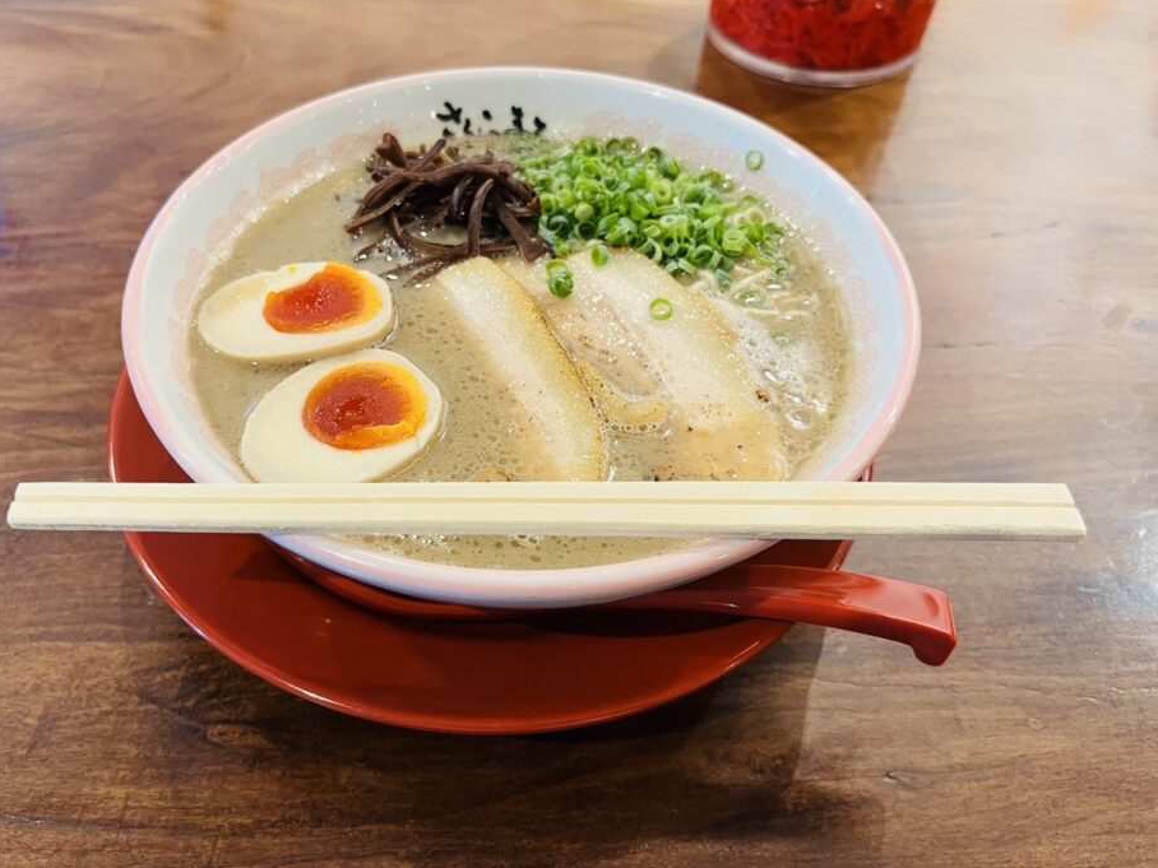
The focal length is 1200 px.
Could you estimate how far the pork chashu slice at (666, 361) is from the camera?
30.2 centimetres
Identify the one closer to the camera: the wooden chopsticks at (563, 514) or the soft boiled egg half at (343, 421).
The wooden chopsticks
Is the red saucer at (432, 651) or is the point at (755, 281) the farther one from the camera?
The point at (755, 281)
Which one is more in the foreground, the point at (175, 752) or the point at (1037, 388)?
The point at (175, 752)
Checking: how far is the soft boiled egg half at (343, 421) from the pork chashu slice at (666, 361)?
8.3 centimetres
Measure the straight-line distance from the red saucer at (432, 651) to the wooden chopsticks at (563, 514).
4.2 centimetres
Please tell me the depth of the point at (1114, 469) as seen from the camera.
30.4 centimetres
